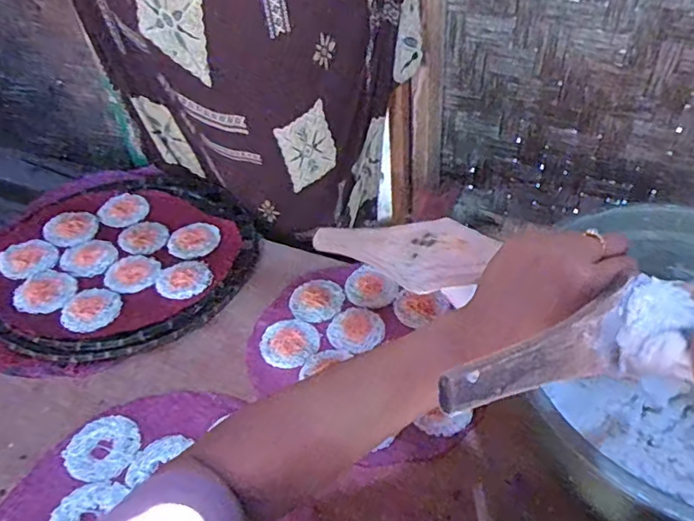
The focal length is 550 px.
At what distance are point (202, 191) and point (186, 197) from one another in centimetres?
3.0

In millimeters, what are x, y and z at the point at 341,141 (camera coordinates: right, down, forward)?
(-8, -173, 808)

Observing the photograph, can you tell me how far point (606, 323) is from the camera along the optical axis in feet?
1.007

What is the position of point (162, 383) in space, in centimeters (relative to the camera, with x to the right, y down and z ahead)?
(-24.6, 16.4, 75.5)

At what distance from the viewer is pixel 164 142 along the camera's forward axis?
40.43 inches

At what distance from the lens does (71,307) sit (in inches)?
31.68

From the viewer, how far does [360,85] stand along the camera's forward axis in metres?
0.734

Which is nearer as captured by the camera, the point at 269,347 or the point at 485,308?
the point at 485,308

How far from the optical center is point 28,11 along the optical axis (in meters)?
1.125

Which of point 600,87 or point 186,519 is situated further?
point 600,87

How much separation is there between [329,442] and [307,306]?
1.513 feet

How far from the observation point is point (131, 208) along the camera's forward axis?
39.14 inches

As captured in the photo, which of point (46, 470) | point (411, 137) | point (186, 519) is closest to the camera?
point (186, 519)

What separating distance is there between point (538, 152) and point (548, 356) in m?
0.632

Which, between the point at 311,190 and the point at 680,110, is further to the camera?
the point at 311,190

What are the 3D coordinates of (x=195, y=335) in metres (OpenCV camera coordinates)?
(-0.212, 0.105, 0.793)

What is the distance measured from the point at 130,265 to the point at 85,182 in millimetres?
262

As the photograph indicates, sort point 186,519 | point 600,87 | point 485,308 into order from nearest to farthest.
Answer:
point 186,519
point 485,308
point 600,87

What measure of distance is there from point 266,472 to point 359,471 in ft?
0.999

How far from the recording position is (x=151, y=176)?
3.452 ft

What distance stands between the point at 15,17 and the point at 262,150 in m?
0.666

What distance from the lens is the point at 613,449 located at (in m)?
0.551

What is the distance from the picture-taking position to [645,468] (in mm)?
523
